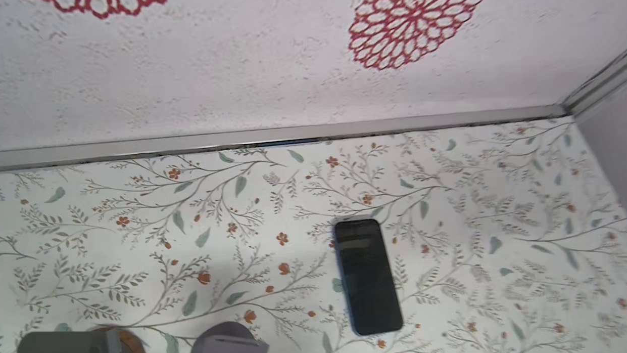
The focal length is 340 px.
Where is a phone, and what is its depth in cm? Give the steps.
Position in the image: (360, 247)
Edges: (342, 282), (390, 270)
Apparent span = sqrt((390 - 342)^2 + (282 - 270)^2) = 49 px
Actual span: about 7.0 cm
Depth = focal length * actual span / apparent span = 340 * 7.0 / 49 = 48.6 cm
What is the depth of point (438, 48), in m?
0.486
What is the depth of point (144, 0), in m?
0.339
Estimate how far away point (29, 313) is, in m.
0.393
